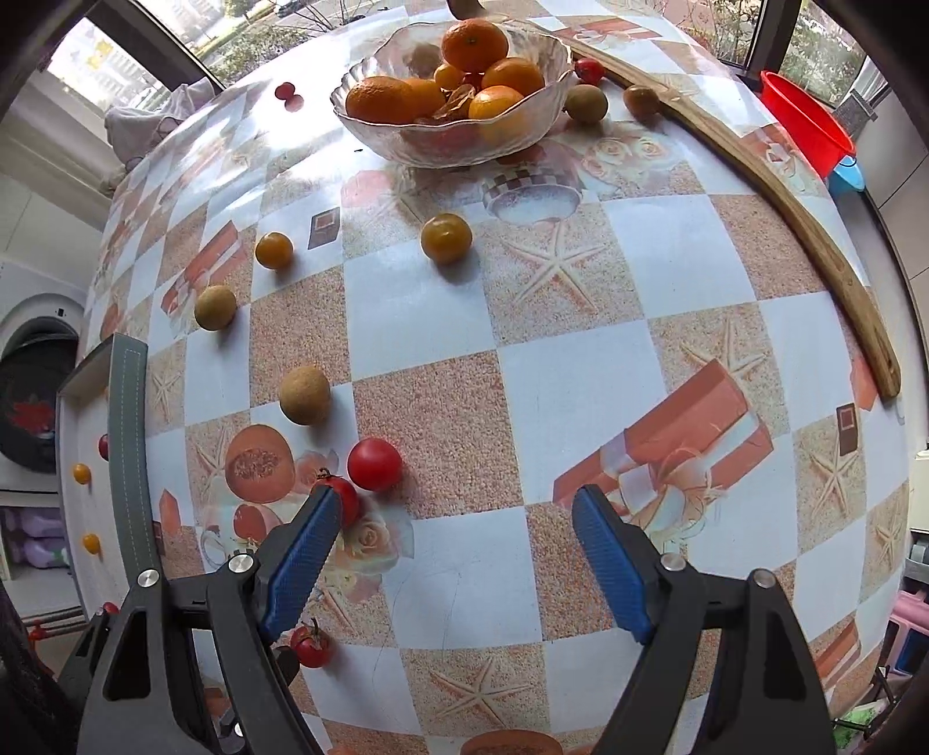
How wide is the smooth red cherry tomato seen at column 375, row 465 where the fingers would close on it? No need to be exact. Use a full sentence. The real width of the smooth red cherry tomato seen at column 375, row 465 is roughly 2 centimetres.
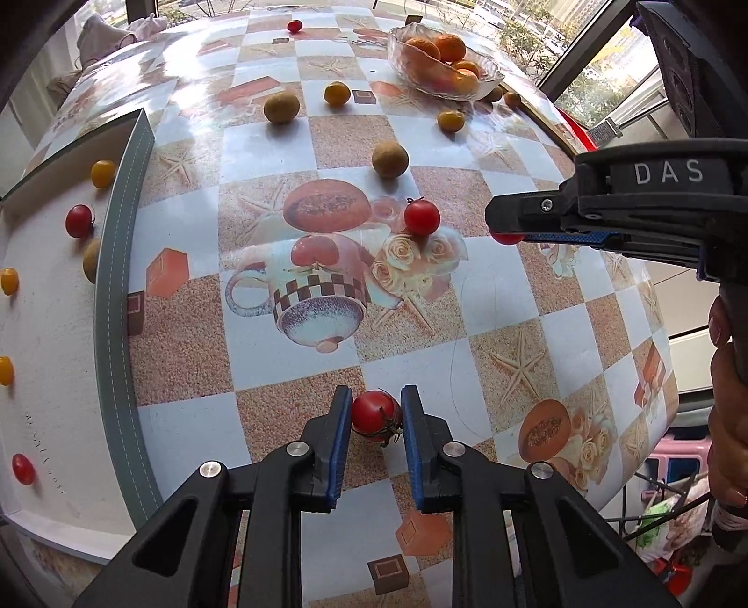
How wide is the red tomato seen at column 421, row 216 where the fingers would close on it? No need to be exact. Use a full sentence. The real width of the red tomato seen at column 421, row 216 is roughly 2 centimetres.
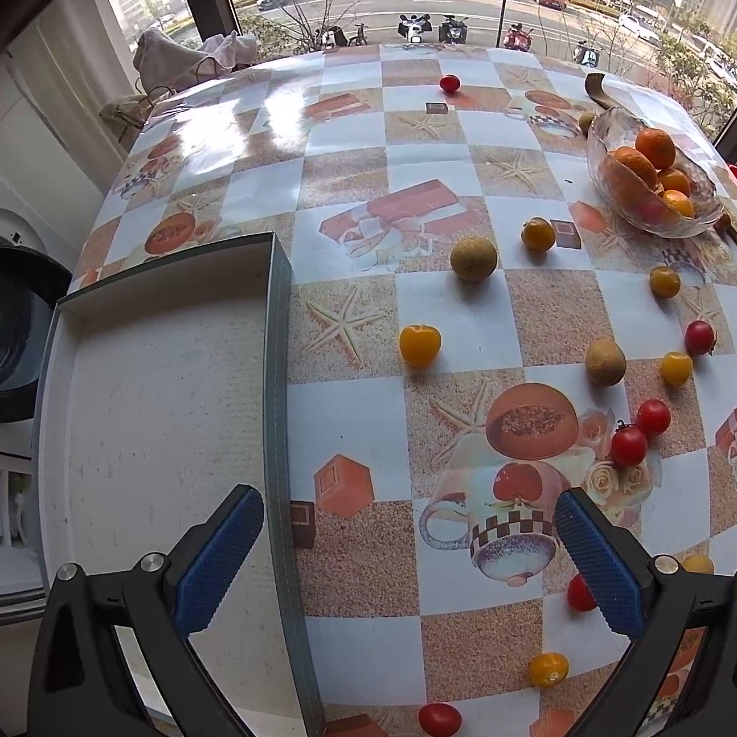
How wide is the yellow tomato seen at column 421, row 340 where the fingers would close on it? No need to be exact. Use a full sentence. The real width of the yellow tomato seen at column 421, row 340 is roughly 2 centimetres.
